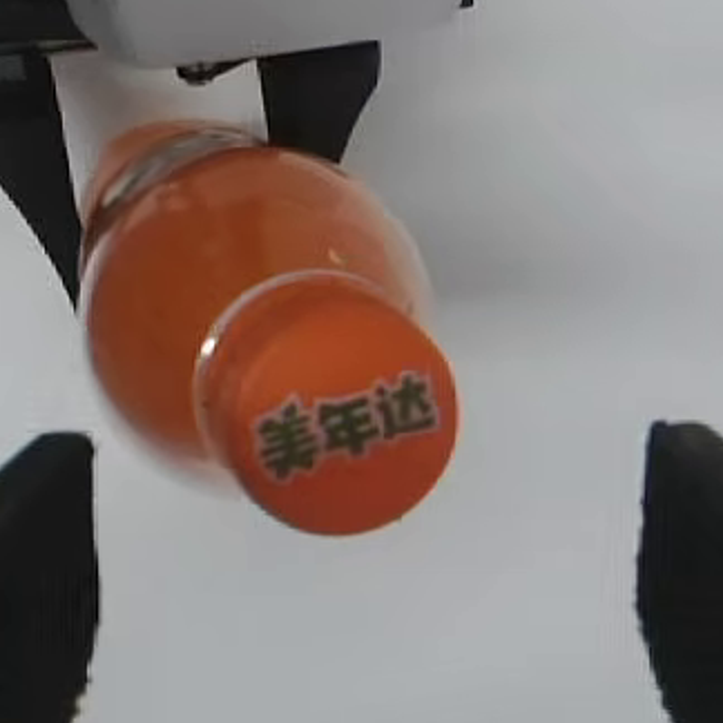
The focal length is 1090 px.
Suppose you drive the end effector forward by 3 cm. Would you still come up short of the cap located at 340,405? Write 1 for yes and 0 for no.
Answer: 0
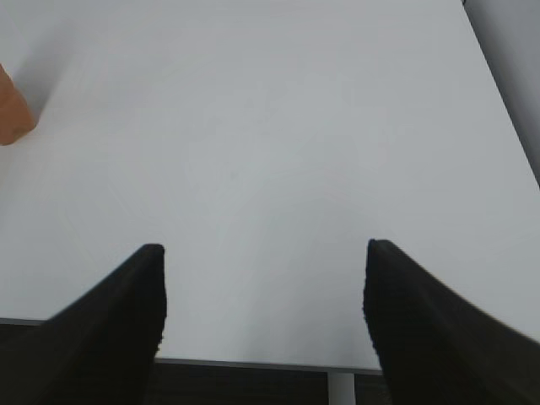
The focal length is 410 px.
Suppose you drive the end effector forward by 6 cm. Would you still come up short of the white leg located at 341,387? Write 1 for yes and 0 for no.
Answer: 1
